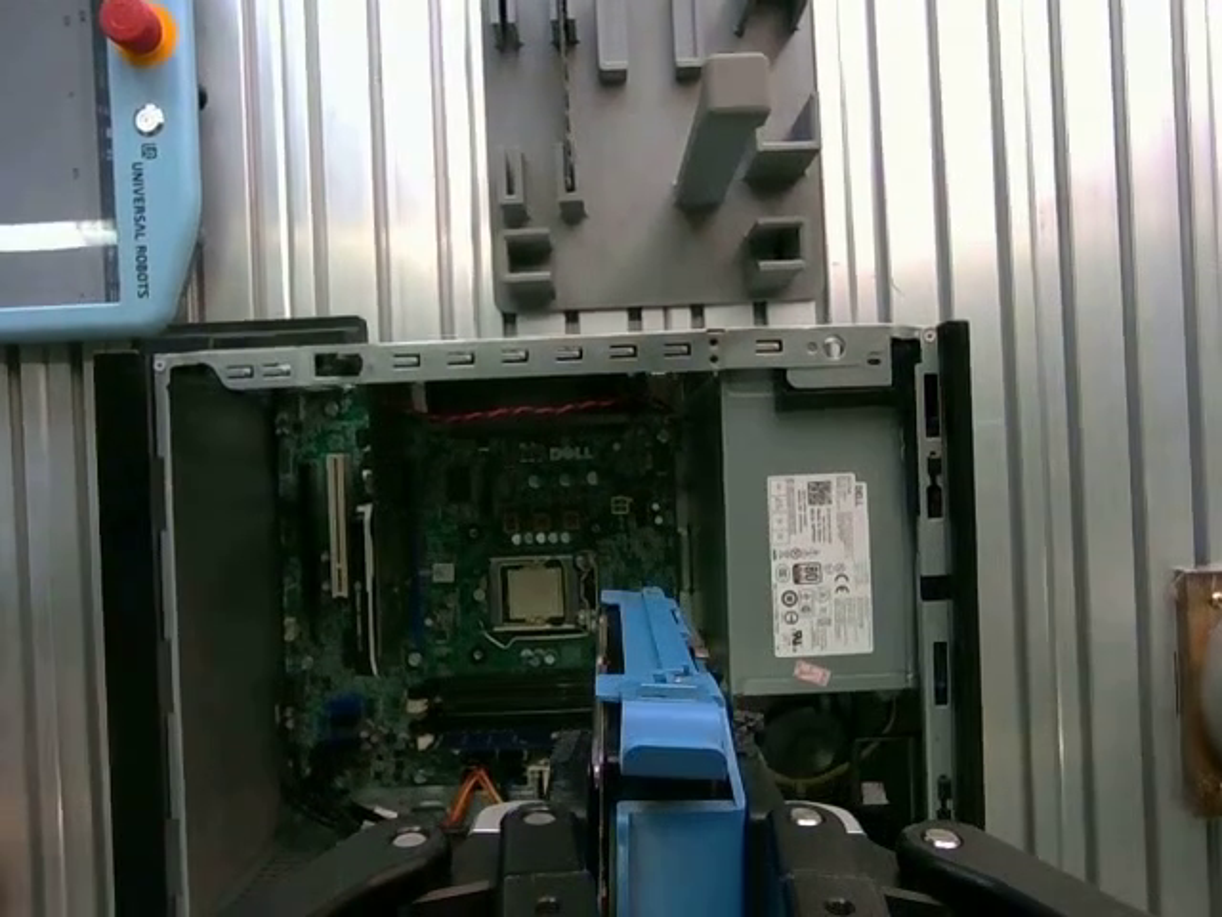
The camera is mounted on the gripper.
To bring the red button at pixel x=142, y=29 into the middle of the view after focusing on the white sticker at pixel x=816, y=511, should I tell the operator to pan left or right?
left

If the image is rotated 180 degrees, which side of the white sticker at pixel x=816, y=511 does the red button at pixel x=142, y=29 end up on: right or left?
right

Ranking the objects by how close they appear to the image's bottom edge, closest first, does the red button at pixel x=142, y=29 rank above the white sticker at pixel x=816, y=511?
no

